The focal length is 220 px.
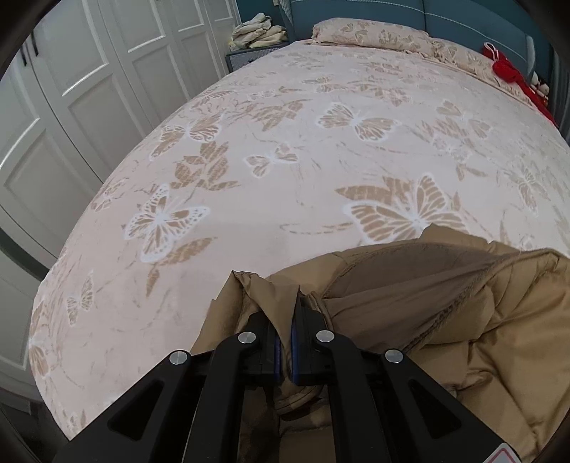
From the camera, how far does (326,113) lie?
315 millimetres

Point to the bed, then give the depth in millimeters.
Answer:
[285,142], 277 millimeters

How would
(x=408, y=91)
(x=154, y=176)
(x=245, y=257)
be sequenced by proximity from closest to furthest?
(x=245, y=257)
(x=154, y=176)
(x=408, y=91)

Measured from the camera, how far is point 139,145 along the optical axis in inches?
14.36

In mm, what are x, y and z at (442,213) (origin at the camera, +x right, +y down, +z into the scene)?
(161, -26, 186)

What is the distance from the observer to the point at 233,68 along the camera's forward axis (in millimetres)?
1278

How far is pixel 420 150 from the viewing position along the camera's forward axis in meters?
0.242

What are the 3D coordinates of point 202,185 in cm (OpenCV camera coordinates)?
(-10.1, -6.6, 24.9)

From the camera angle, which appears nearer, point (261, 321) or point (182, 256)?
point (261, 321)

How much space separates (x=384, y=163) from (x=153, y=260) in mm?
278

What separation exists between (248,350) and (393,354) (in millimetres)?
51

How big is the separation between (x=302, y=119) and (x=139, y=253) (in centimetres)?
29.4

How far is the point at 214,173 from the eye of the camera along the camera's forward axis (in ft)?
0.848

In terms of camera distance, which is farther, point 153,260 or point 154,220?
point 154,220

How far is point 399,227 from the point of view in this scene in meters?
0.185

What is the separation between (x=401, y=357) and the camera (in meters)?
0.060

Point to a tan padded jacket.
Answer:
[445,313]

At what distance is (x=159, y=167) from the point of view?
0.291 meters

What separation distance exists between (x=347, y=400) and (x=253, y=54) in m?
1.756
